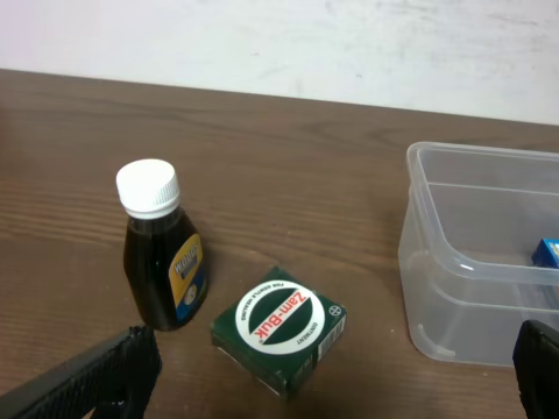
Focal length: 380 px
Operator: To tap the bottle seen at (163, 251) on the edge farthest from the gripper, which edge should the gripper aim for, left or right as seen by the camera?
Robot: Left.
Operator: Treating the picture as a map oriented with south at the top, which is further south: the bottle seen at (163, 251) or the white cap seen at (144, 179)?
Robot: The white cap.
